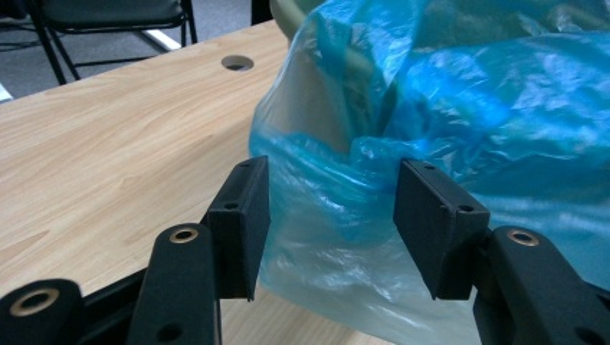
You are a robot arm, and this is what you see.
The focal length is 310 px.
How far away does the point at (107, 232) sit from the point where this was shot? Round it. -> 26 centimeters
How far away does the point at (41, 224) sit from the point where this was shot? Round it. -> 26 centimeters
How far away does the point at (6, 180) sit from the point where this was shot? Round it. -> 28 centimeters
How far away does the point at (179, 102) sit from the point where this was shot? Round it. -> 40 centimeters
